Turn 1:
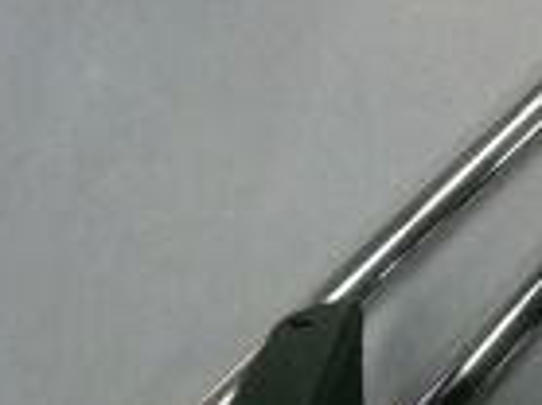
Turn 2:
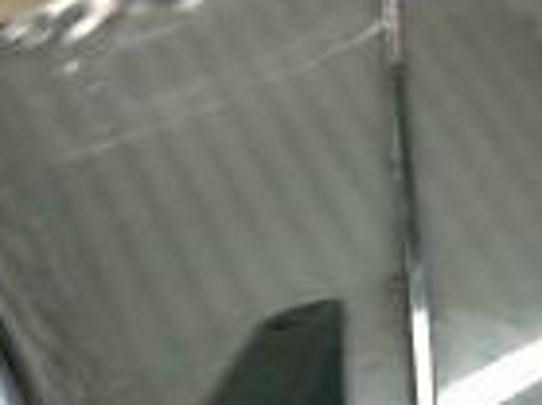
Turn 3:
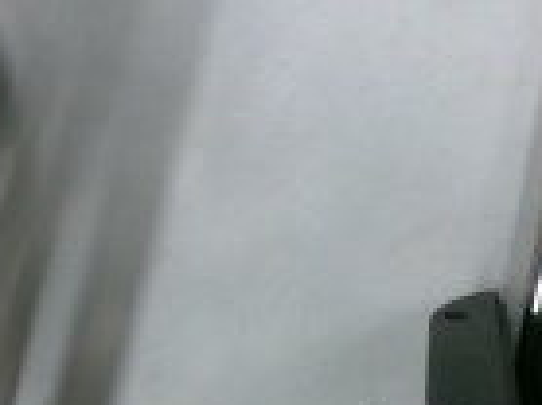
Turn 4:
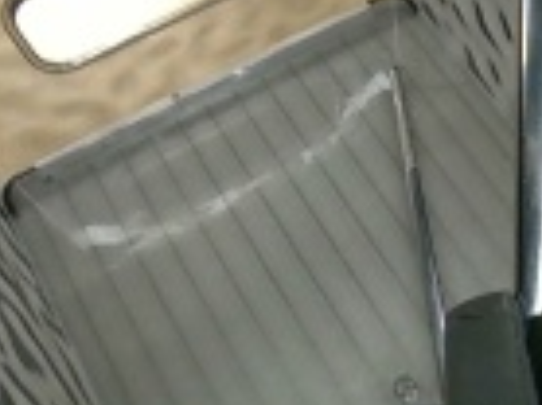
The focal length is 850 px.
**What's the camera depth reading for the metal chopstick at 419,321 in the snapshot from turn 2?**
about 210 millimetres

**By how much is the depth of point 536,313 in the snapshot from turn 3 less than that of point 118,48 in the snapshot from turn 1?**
34 millimetres

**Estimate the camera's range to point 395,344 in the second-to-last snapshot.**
about 108 millimetres

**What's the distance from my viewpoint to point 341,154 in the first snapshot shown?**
about 121 millimetres

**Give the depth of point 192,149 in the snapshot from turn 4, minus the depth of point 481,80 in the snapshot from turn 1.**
169 millimetres

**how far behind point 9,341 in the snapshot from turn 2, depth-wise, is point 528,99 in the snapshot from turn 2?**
about 93 millimetres

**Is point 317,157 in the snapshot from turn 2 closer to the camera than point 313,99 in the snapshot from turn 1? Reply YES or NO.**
NO

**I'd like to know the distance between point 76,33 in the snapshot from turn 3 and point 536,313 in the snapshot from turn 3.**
about 68 millimetres

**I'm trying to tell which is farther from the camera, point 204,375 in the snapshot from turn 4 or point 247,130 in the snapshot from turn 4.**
point 247,130 in the snapshot from turn 4

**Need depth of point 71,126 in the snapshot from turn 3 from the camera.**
about 118 millimetres

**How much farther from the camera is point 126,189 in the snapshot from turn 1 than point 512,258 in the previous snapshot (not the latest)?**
26 millimetres

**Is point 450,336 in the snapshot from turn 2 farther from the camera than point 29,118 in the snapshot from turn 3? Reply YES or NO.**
YES

